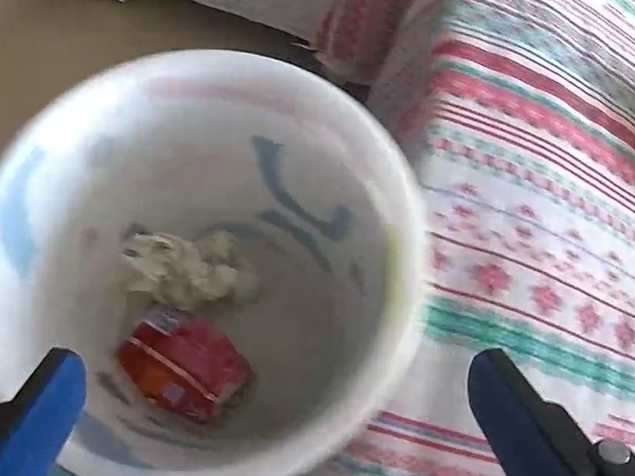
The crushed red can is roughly 0.076 metres across.
